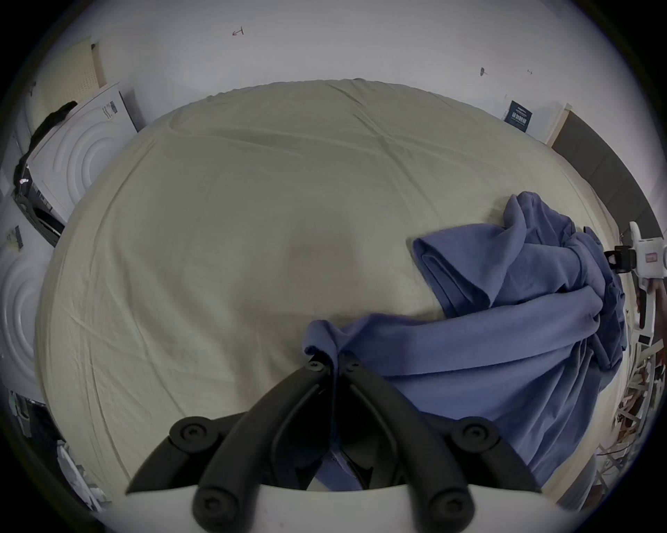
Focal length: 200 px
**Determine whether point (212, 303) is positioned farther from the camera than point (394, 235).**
no

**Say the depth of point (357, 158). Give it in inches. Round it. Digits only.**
7

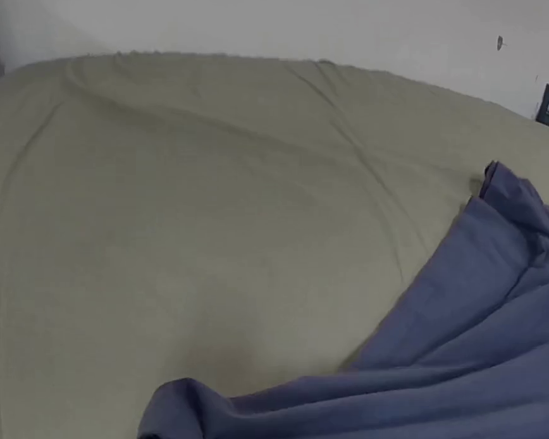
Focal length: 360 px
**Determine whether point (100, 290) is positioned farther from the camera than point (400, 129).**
no

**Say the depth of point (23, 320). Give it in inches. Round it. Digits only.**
8

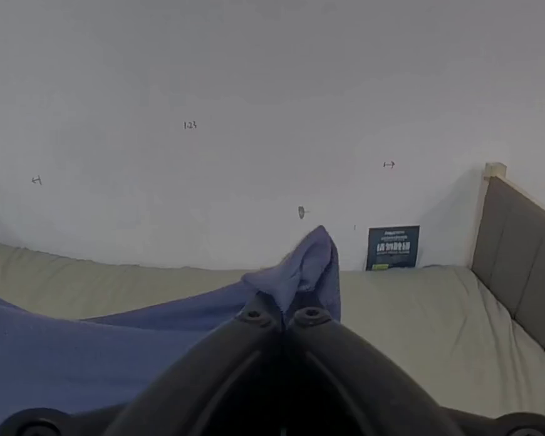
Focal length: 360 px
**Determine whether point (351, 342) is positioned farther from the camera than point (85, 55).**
no

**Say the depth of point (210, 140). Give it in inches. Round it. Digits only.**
42

